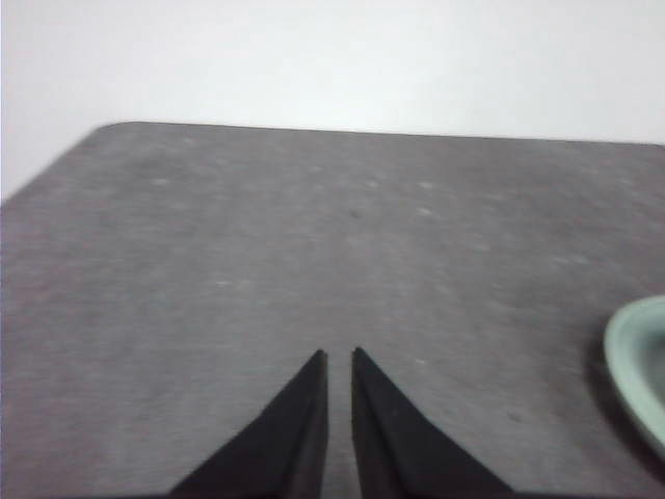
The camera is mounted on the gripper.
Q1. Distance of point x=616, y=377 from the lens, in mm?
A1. ~268 mm.

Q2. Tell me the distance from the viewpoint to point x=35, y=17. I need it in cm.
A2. ~61 cm.

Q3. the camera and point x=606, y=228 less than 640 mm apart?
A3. Yes.

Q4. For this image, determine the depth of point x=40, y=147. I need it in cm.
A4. ~70 cm.

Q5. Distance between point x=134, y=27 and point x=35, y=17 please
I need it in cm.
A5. ~12 cm.

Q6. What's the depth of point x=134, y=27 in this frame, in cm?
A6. ~63 cm.

